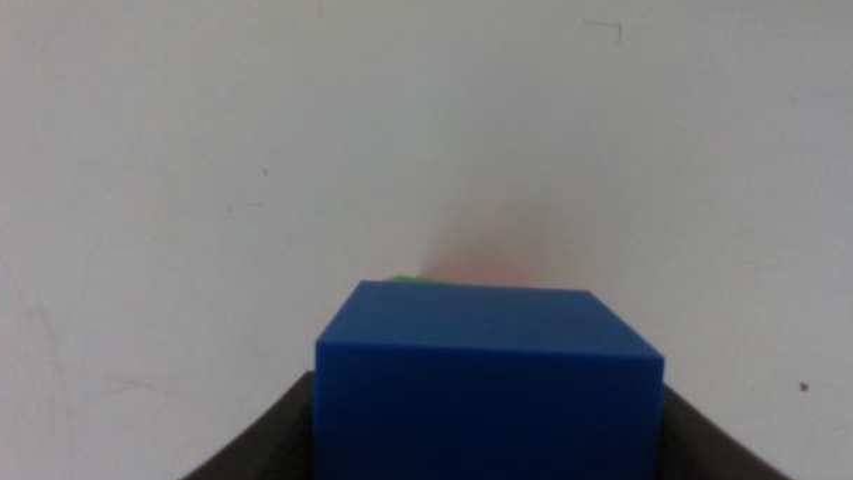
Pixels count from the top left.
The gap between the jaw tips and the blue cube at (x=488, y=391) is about 2.2 centimeters.
